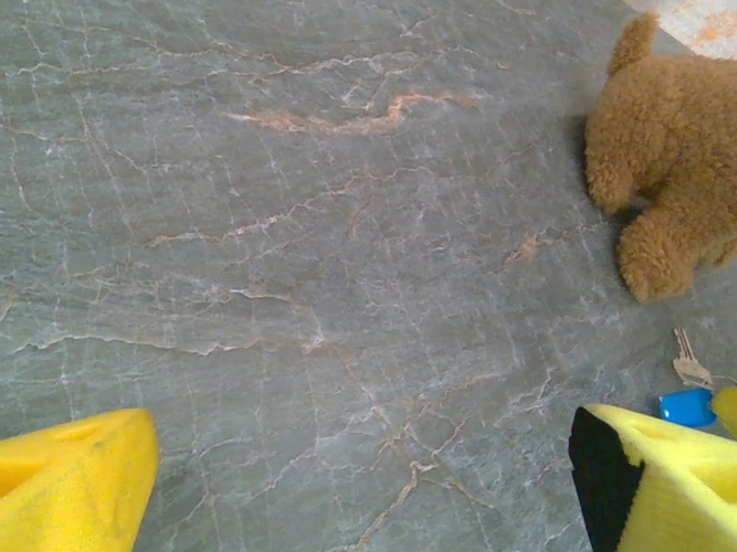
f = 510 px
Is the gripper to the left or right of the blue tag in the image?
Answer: left
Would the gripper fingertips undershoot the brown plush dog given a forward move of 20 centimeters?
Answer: Yes
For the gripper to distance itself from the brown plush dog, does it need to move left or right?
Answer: left
